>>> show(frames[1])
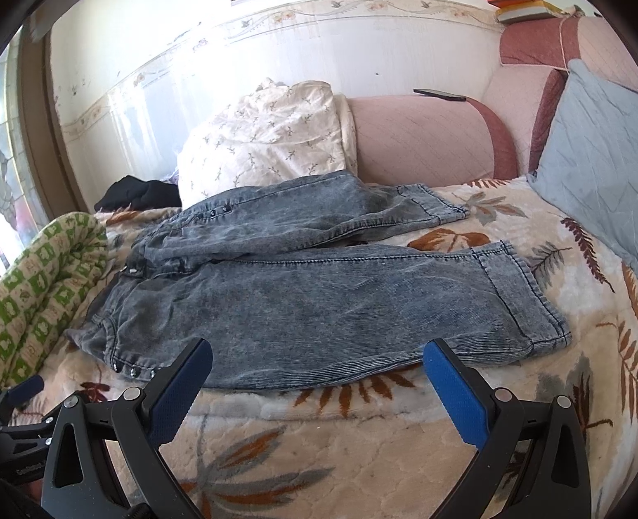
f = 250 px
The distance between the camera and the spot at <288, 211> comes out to 41.1 cm.
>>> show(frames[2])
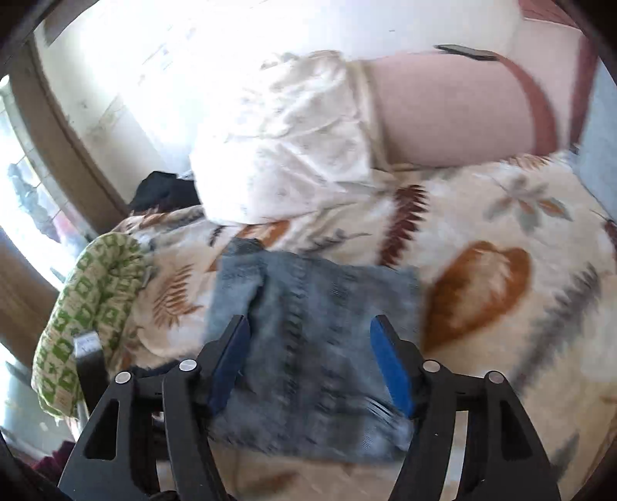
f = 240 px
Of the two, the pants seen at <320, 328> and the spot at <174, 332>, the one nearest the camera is the pants seen at <320, 328>.
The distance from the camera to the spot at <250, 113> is 38.4 cm.
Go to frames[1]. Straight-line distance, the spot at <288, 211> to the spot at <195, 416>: 32.6 cm.
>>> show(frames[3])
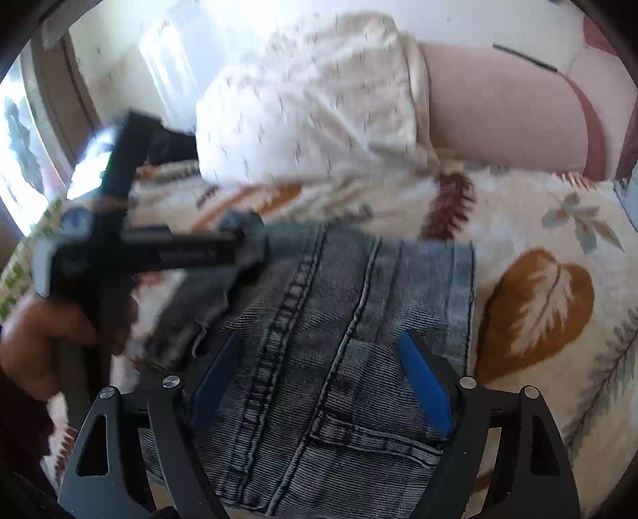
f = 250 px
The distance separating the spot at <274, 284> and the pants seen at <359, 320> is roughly 5.2 cm.
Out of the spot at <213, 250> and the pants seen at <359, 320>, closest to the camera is the pants seen at <359, 320>.
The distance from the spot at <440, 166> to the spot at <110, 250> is 37.2 cm.
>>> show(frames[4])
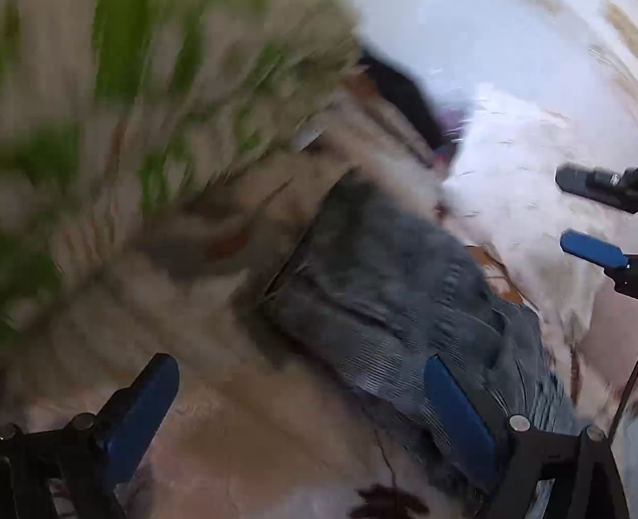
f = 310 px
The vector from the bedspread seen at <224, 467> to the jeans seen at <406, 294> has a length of 13.6 cm.
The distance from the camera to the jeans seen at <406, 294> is 18.0 cm.
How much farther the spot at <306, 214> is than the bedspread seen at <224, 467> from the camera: 14.4 cm.
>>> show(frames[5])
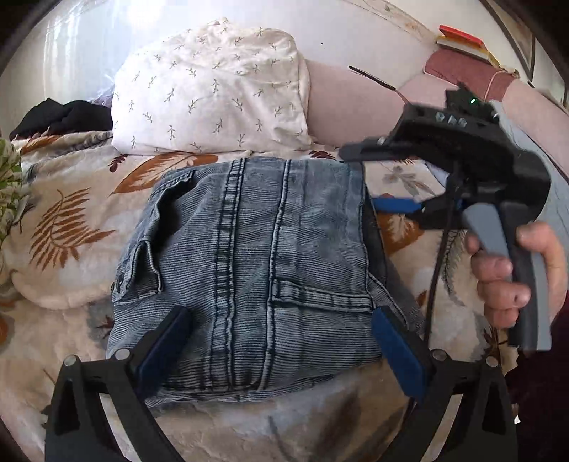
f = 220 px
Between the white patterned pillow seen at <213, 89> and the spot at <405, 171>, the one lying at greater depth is the spot at <405, 171>.
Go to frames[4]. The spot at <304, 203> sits 26.2 cm from the camera.
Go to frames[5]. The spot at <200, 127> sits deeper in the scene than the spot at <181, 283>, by 17.9 cm.
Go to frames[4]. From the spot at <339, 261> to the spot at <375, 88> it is 36.9 cm.
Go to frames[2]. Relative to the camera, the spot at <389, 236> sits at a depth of 30.2 cm.
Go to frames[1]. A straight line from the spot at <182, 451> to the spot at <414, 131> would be 66.0 cm long.
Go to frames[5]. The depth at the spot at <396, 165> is 48.1 cm.
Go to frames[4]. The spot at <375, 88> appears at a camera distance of 42.5 cm.
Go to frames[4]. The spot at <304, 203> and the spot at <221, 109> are 11.0 cm apart.
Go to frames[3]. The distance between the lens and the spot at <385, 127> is 24.8 cm.
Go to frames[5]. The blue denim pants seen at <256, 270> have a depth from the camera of 12.0 cm.
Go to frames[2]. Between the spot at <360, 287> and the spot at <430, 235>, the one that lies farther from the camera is the spot at <430, 235>.
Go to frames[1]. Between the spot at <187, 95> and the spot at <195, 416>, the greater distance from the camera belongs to the spot at <187, 95>.
